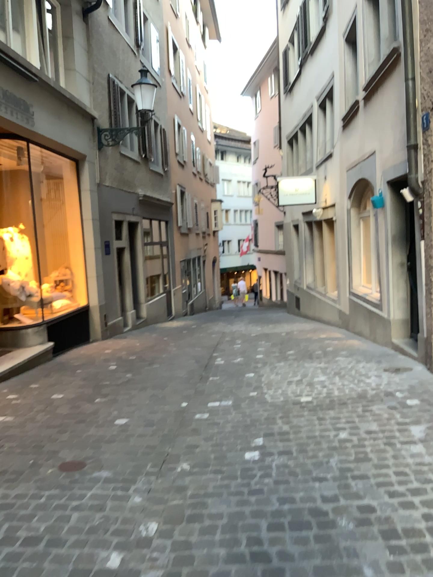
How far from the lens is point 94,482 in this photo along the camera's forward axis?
2871mm

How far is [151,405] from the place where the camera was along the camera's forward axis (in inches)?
174

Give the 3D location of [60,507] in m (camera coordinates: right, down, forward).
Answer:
(-0.83, 1.21, 2.58)

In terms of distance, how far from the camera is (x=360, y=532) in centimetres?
223

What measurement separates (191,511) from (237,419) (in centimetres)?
146

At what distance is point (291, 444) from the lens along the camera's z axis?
330 centimetres

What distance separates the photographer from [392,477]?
8.91 ft

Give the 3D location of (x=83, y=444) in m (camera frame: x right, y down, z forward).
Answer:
(-0.96, 1.17, 3.48)

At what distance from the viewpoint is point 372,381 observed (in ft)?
15.2

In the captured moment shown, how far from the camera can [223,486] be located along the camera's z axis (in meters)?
2.75

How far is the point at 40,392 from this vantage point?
491 centimetres

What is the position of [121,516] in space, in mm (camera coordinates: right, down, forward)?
(-484, 1210, 2486)

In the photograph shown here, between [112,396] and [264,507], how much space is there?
2561 mm

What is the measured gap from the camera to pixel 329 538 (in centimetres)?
219

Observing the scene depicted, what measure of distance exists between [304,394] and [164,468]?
5.92 feet
